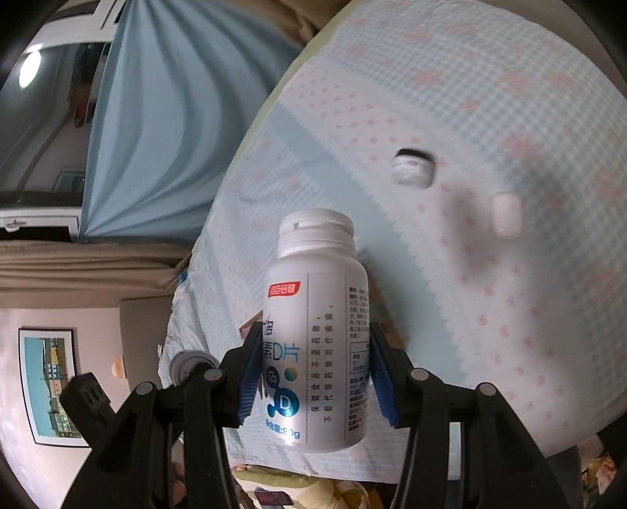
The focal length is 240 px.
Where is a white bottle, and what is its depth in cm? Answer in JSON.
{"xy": [316, 313], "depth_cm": 9.1}
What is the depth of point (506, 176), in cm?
22.6
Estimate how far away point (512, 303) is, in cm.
22.6
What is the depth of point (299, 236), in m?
0.106
